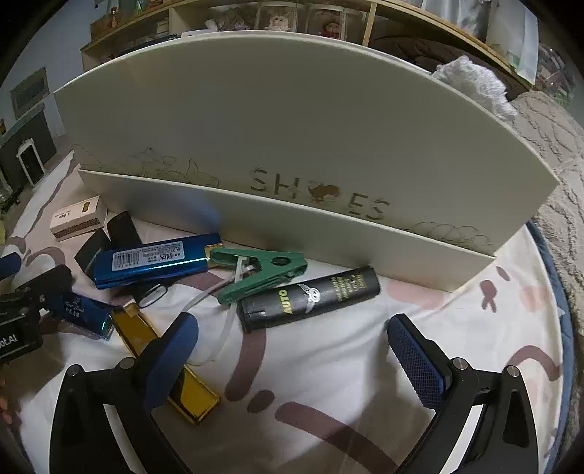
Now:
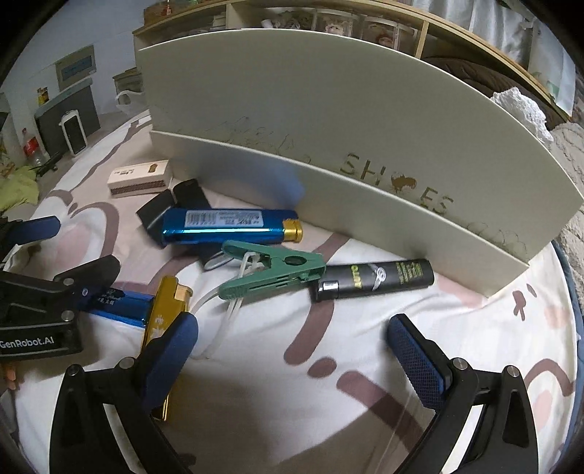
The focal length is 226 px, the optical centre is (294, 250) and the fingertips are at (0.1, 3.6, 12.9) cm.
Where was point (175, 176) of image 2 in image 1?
[110, 209]
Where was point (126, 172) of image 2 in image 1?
[64, 214]
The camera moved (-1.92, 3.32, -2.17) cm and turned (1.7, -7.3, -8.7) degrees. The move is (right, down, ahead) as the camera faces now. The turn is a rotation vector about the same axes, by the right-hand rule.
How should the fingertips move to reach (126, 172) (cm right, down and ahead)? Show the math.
In image 1: (64, 214)
Lens distortion: too large to triangulate
Depth by eye: about 13.9 cm
Right of the camera: about -13.7 cm
Down from the camera: about -6.4 cm
From the fingertips = (right, down, depth) - fingertips = (-13.7, -6.4, 13.9) - (0.1, 3.6, 12.9) = (-13.8, -10.0, 1.0) cm
If I closed now, would that point be between the fingertips? no
